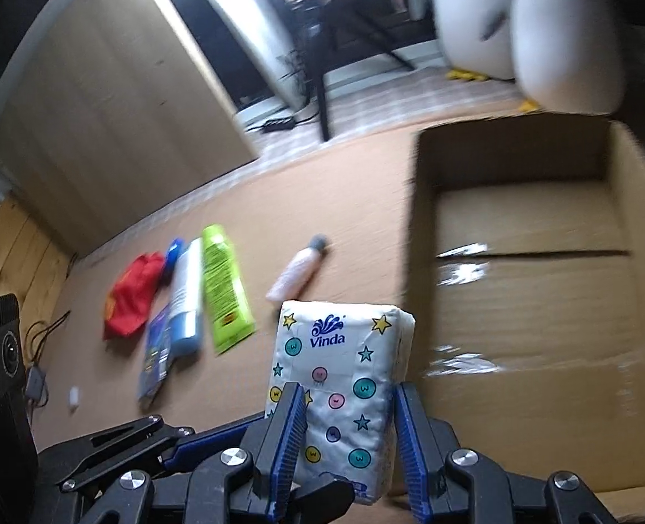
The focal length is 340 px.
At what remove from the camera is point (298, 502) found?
8.0 cm

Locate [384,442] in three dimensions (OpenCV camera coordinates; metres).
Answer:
(0.020, 0.060, 0.102)

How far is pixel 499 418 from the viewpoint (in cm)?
16.8

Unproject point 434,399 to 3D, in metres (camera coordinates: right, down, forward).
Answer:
(0.070, 0.085, 0.195)

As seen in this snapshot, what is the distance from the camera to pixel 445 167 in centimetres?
27.6

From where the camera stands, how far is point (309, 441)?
11.2 cm

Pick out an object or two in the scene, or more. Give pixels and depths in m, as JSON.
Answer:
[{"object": "green tube", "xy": [223, 287], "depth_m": 0.339}, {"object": "small pale bottle", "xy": [299, 269], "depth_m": 0.296}, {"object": "open cardboard box", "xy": [541, 275], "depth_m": 0.205}]

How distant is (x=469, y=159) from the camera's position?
0.856ft

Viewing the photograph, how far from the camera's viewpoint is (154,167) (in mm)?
511

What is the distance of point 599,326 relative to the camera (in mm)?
165

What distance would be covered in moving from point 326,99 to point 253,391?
35.4 cm

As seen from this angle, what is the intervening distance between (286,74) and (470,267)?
0.409 meters

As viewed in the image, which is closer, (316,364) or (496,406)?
(316,364)

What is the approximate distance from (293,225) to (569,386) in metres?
0.291

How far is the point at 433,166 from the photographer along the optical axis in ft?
0.894

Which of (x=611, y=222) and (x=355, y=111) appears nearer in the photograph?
(x=611, y=222)

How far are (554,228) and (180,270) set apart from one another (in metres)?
0.370

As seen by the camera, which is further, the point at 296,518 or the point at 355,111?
the point at 355,111
